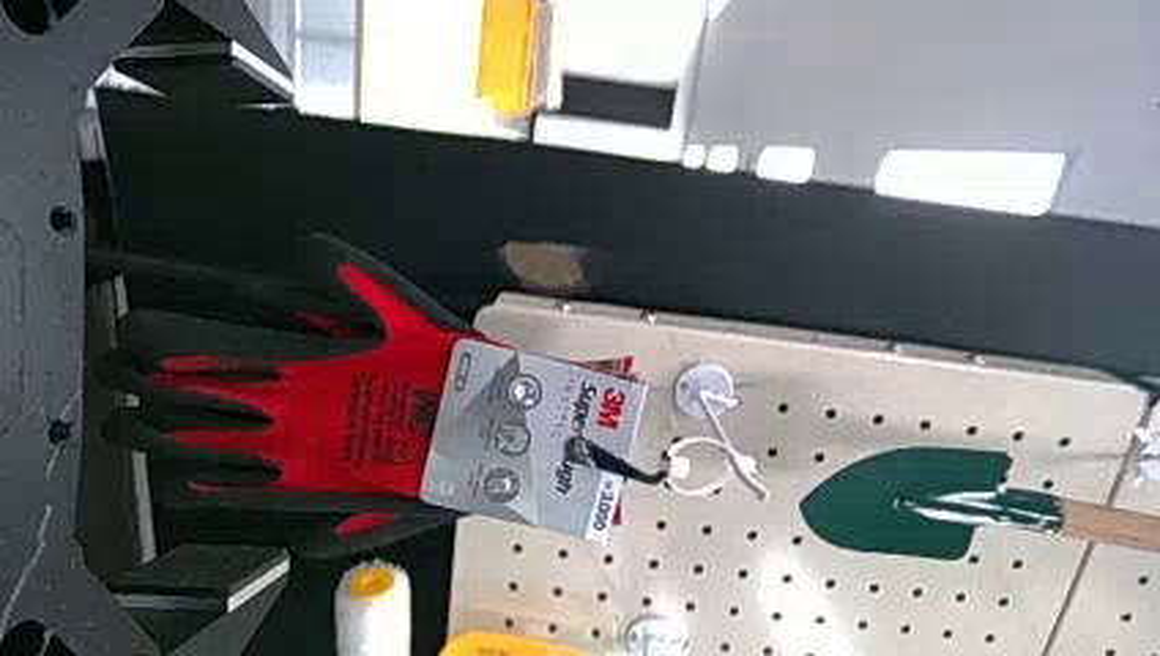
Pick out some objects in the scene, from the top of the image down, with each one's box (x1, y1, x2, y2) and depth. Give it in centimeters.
- yellow plastic object: [476, 0, 550, 118], 35.2 cm
- red and black glove: [101, 235, 482, 555], 25.7 cm
- beige pegboard: [451, 295, 1144, 656], 38.0 cm
- white hook: [665, 364, 772, 500], 34.2 cm
- green garden trowel: [802, 448, 1160, 560], 26.3 cm
- white paint roller: [334, 560, 410, 656], 33.6 cm

